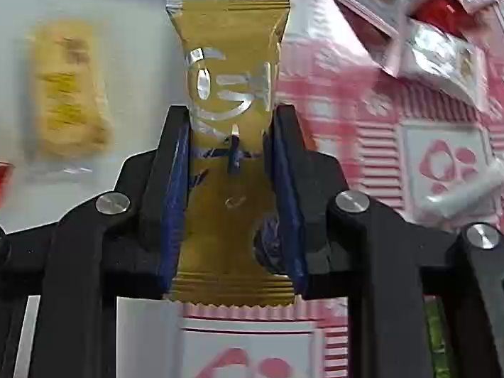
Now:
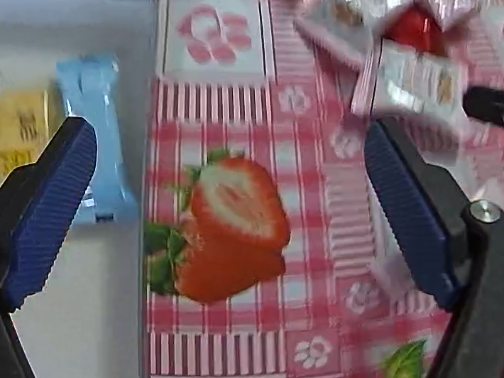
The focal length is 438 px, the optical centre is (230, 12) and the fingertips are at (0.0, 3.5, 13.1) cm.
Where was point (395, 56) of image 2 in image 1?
[423, 33]
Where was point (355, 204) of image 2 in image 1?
[386, 159]
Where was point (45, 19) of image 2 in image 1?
out of view
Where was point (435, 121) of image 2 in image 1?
[460, 93]
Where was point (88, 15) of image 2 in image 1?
out of view
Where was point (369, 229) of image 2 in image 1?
[398, 182]
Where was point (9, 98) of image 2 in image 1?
[55, 27]
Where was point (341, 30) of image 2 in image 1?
[374, 5]
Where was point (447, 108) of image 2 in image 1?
[469, 82]
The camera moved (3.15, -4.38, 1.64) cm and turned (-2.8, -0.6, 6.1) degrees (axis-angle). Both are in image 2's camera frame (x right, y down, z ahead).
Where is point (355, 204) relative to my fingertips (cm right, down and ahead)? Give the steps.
In image 1: (386, 159)
Lens distortion: too large to triangulate
Estimated depth ≈ 22.4 cm
Right of the camera ≈ 7.1 cm
Down from the camera ≈ 10.8 cm
Offset = (right, down, depth) − fingertips = (7.1, 10.8, 22.4) − (0.0, 3.5, 13.1) = (7.1, 7.3, 9.3) cm
Is that point where the fingertips would close? no
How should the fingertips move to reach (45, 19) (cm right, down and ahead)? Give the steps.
In image 1: out of view, so can't triangulate
Estimated depth ≈ 26.8 cm
Right of the camera ≈ -12.0 cm
Down from the camera ≈ 0.4 cm
Offset = (right, down, depth) − fingertips = (-12.0, 0.4, 26.8) − (0.0, 3.5, 13.1) = (-12.0, -3.1, 13.7) cm
Is that point where the fingertips would close? no
